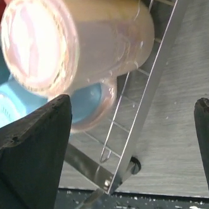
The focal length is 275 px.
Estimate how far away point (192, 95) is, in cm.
32.4
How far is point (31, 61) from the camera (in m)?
0.197
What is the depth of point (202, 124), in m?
0.134
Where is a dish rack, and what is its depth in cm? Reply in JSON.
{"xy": [176, 26], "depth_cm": 24.9}
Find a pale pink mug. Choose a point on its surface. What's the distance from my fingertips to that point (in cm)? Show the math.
Where the fingertips would meet: at (132, 103), depth: about 14.9 cm
Pale pink mug: at (75, 38), depth: about 18.7 cm
Ahead = object depth - fingertip depth = 18.7 - 14.9 = 3.8 cm
Right of the fingertips: about -3.9 cm
Down from the fingertips: about -4.0 cm
Distance = sqrt(ahead^2 + right^2 + down^2) = sqrt(3.8^2 + (-3.9)^2 + (-4.0)^2) = 6.8 cm
